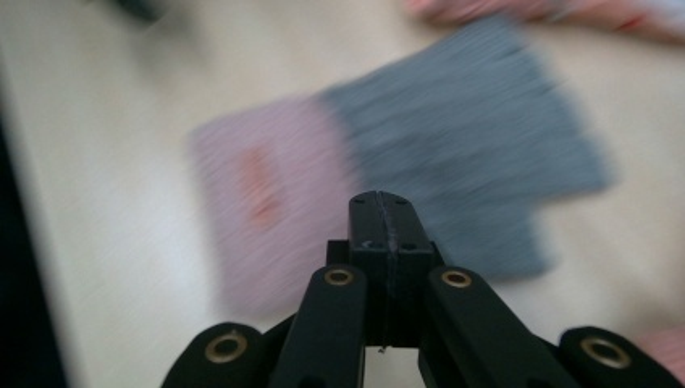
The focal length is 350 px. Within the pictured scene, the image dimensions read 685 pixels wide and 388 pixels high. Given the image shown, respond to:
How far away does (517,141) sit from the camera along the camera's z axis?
0.148 m

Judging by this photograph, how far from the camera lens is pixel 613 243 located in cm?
13.3

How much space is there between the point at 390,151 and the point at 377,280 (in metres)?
0.082

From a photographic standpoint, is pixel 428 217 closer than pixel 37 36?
Yes

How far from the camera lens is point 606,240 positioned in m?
0.133

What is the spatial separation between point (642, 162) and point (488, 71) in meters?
0.074

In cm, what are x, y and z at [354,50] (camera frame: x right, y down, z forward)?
(0.6, -6.9, 17.0)

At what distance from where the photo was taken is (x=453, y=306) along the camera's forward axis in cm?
6.2

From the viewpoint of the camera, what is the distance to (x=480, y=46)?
0.555 ft

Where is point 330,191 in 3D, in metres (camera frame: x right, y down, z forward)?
(-0.005, -0.001, 0.143)

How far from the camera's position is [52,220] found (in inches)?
5.60

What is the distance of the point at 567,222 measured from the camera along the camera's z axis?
0.447ft

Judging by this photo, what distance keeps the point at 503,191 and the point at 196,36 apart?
0.162 m

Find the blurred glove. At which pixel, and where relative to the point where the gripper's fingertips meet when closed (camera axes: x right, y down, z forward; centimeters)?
(404, 180), offset (1.7, -1.2, 3.1)

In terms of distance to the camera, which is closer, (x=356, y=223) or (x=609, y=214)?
(x=356, y=223)

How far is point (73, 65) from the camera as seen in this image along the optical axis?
0.172m

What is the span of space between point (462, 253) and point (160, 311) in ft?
0.372

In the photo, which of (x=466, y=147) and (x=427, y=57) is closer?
(x=466, y=147)
